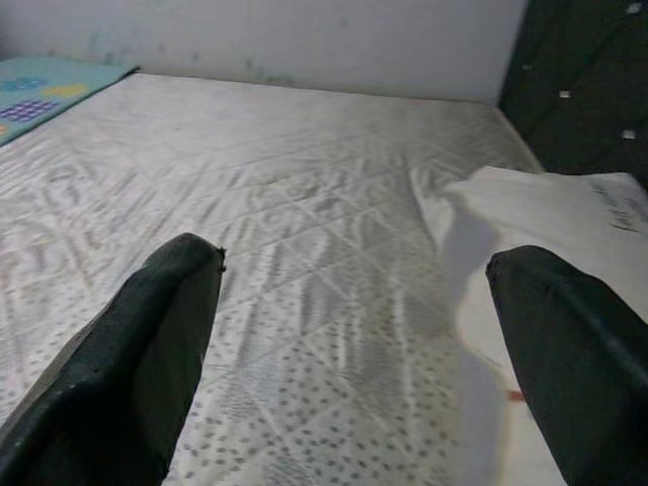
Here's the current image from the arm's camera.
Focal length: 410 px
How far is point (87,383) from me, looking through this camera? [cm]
The camera is 5.5 cm from point (87,383).
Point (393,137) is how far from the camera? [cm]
I'd estimate 109.4 cm.
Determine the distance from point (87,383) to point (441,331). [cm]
Best guess: 56.5 cm.
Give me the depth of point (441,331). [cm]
Its depth is about 57.4 cm.
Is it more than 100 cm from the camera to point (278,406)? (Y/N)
N.
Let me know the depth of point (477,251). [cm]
The camera is 52.2 cm from point (477,251).
